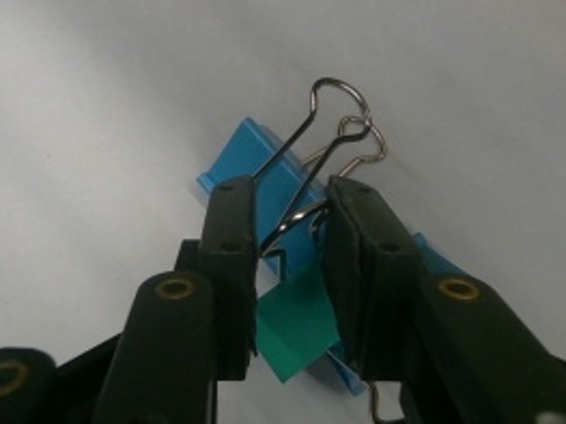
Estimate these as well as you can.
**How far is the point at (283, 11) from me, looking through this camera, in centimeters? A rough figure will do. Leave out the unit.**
17

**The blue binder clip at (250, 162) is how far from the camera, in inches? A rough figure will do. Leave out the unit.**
5

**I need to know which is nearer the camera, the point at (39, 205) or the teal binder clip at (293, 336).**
teal binder clip at (293, 336)

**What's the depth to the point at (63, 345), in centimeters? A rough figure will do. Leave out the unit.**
13

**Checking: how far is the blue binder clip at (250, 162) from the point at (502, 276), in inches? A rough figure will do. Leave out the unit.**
3

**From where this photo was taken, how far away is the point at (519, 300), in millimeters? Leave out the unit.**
141

